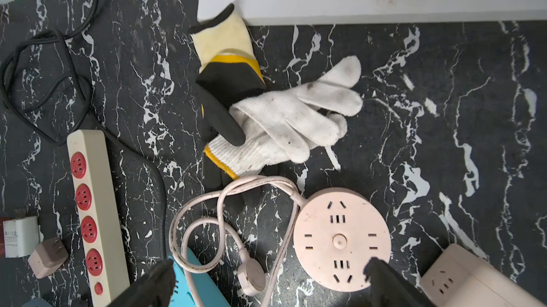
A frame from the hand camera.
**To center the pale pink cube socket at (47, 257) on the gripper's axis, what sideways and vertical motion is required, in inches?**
14.2 left, then 7.8 down

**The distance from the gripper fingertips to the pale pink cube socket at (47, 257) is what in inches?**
17.4

